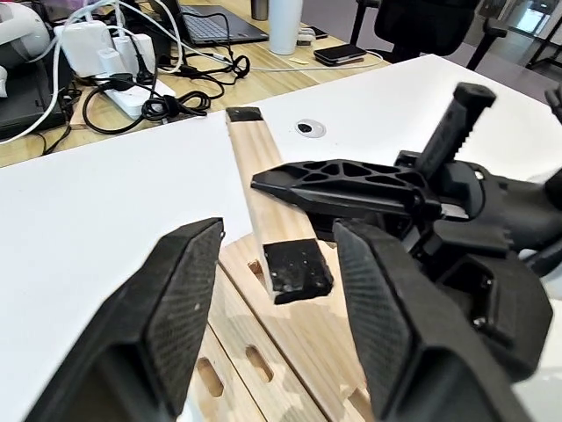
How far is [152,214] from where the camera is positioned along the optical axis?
1.061 ft

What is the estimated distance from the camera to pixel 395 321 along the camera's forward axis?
0.057 m

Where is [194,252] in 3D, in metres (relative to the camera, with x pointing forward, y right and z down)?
(0.076, -0.024, 0.010)

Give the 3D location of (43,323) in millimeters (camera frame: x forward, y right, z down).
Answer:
(233, -207, 93)

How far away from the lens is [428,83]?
685mm

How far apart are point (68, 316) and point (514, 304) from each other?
316mm

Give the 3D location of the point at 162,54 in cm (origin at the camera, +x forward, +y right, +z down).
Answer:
(56.7, -24.7, -34.7)

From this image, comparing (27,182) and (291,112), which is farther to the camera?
(291,112)

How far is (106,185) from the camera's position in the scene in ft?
1.127

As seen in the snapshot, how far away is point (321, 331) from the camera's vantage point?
23.3 cm

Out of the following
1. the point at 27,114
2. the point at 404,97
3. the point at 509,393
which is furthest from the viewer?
the point at 404,97

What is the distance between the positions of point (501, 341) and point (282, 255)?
0.086 meters

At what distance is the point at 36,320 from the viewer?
0.233 meters

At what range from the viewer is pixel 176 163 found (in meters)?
0.387

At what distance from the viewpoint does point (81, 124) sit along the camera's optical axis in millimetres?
425

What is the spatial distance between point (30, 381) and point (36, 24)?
0.583 m

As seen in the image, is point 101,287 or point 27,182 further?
point 27,182

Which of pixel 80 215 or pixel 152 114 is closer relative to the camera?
pixel 80 215

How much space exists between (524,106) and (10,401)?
40.88 inches

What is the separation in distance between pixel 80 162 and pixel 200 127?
0.180 m

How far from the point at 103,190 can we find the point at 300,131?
1.052 ft

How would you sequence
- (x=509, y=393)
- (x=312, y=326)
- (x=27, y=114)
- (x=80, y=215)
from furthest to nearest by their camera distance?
(x=27, y=114)
(x=80, y=215)
(x=312, y=326)
(x=509, y=393)

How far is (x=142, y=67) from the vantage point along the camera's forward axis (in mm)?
477
